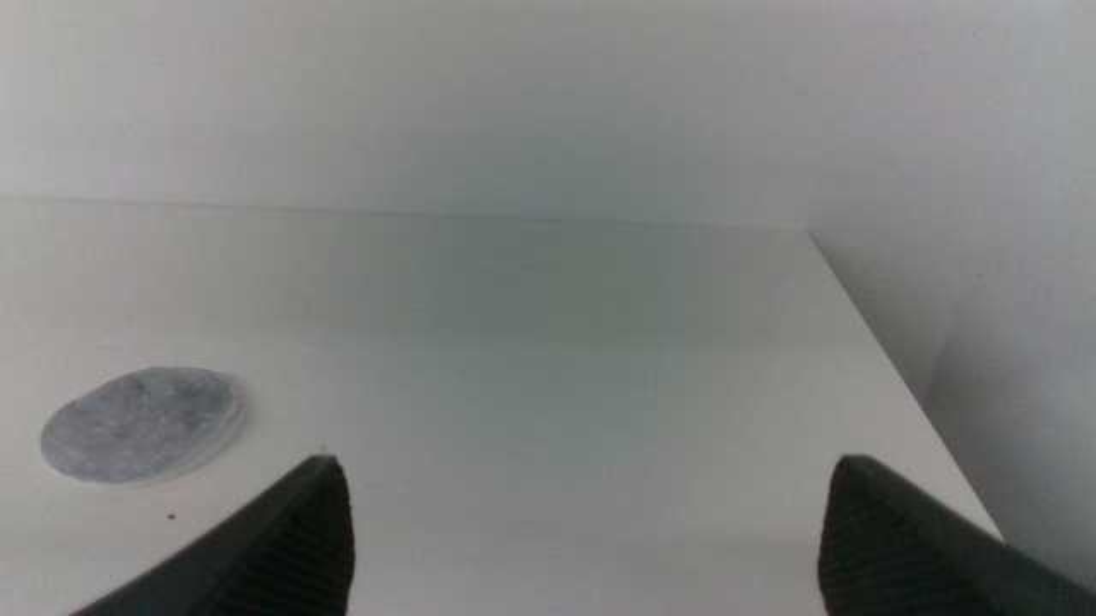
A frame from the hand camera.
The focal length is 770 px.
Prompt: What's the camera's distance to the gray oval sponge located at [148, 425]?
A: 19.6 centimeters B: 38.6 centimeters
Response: B

